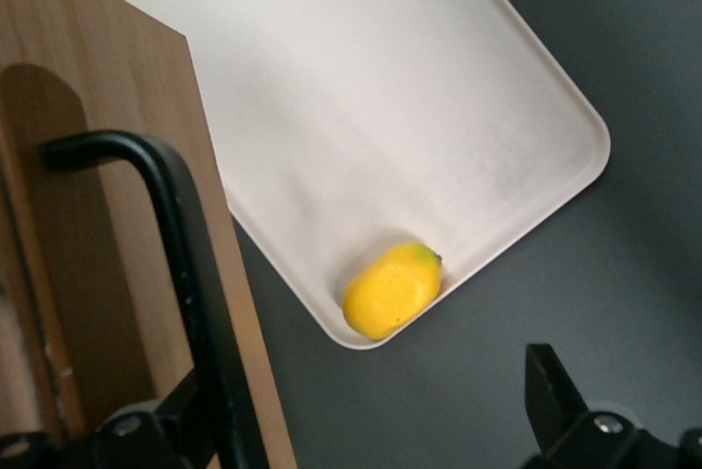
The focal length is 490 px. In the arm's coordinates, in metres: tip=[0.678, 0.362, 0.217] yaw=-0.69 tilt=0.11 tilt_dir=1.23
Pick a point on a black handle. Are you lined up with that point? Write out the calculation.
Black handle: pixel (189, 262)
Going straight down, the gripper lands at: (406, 254)
Offset right in the image ≈ -0.038 m
Offset up in the image ≈ 0.038 m
Image right, in the arm's axes = (cos(yaw), sin(yaw)) = (cos(-0.69), sin(-0.69)) = (0.771, -0.637)
Image up, in the arm's axes = (-sin(yaw), cos(yaw)) = (0.637, 0.771)
Move = offset right × image right + offset up × image up = -0.038 × (0.771, -0.637) + 0.038 × (0.637, 0.771) = (-0.005, 0.054) m
Target = tip + move = (0.678, 0.362) + (-0.005, 0.054) = (0.673, 0.416) m
Length of the move = √((-0.005)² + 0.054²) = 0.054 m
Lined up (within 0.02 m)? 0.054 ≥ 0.02, so no
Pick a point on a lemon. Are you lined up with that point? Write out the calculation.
Lemon: pixel (394, 291)
Going straight down, the gripper lands at: (406, 254)
Offset right in the image ≈ -0.008 m
Offset up in the image ≈ -0.025 m
Image right, in the arm's axes = (cos(yaw), sin(yaw)) = (cos(-0.69), sin(-0.69)) = (0.771, -0.637)
Image up, in the arm's axes = (-sin(yaw), cos(yaw)) = (0.637, 0.771)
Move = offset right × image right + offset up × image up = -0.008 × (0.771, -0.637) + (-0.025) × (0.637, 0.771) = (-0.022, -0.014) m
Target = tip + move = (0.678, 0.362) + (-0.022, -0.014) = (0.656, 0.348) m
Length of the move = √((-0.022)² + (-0.014)²) = 0.026 m
Lined up (within 0.02 m)? 0.026 ≥ 0.02, so no
